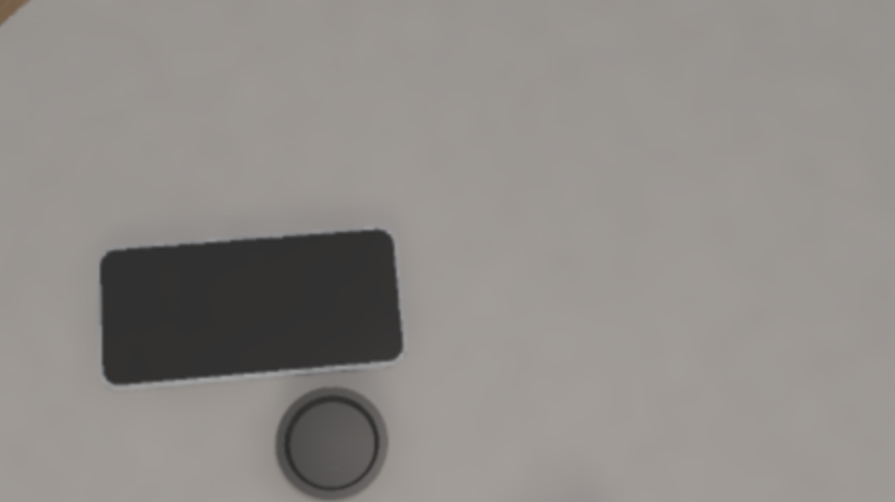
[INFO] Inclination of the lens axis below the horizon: 74 degrees
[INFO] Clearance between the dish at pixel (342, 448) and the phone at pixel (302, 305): 0.9 cm
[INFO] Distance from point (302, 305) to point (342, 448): 7.4 cm
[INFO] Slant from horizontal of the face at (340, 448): 0 degrees
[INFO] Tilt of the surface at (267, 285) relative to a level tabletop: 0 degrees
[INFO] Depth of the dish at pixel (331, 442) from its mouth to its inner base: 0.9 cm
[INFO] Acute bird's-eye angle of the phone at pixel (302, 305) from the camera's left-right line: 6 degrees
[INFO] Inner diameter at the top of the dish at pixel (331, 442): 4.6 cm
